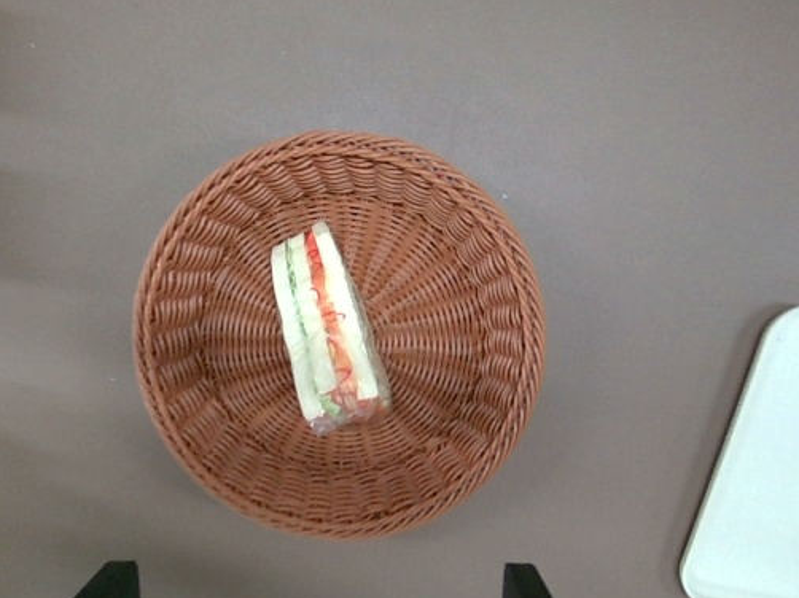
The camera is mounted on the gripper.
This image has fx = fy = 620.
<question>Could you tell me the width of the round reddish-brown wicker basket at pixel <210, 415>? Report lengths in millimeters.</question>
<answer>About 289 mm, judging by the image.</answer>
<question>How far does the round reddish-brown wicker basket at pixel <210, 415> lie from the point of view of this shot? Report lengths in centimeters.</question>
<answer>About 48.3 cm from the camera.</answer>
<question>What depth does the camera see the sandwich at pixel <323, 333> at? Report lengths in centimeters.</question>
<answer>38.8 cm from the camera.</answer>
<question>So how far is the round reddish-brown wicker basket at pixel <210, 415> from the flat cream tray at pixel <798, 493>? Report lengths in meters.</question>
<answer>They're about 0.486 m apart.</answer>
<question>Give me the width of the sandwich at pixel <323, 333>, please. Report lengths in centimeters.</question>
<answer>It's about 5.2 cm across.</answer>
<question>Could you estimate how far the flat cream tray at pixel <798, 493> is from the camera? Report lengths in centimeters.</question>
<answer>It's roughly 51.1 cm from the lens.</answer>
